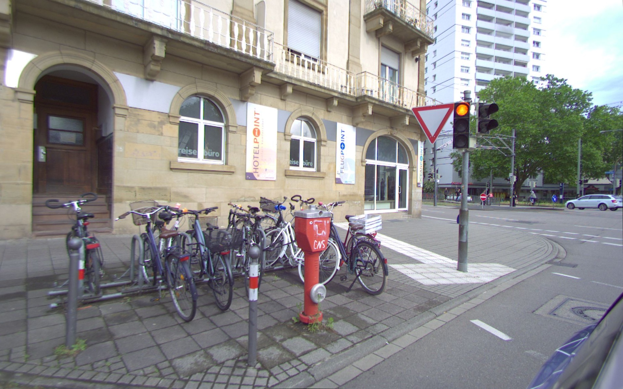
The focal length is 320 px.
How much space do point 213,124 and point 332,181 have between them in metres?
4.80

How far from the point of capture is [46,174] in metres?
8.68

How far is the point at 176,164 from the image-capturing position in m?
8.13

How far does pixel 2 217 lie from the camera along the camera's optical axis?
6.11m

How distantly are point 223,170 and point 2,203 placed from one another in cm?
458

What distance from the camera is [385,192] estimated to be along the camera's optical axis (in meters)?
19.2

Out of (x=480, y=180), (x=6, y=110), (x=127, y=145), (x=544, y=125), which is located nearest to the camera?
(x=6, y=110)

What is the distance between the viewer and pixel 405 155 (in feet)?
52.1

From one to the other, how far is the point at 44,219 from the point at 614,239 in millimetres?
16057

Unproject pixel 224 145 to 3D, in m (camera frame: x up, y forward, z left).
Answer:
(1.26, 9.31, 2.39)

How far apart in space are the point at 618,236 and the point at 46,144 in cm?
1811

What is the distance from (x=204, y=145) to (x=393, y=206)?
8.88 m

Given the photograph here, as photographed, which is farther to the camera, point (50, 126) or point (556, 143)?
point (556, 143)

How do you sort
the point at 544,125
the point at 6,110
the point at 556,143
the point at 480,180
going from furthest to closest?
the point at 480,180
the point at 544,125
the point at 556,143
the point at 6,110

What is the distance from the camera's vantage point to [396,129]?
47.7 feet

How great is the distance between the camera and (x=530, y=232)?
37.7 feet

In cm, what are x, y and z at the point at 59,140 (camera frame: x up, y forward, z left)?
(135, 888, 683)

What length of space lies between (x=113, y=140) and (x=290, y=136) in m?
5.36

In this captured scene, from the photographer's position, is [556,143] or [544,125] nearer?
[556,143]

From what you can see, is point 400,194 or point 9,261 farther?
point 400,194

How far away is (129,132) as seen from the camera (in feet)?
24.6

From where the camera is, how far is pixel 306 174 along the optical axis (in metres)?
11.0

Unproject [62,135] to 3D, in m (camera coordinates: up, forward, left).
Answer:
(1.49, 8.95, 6.80)
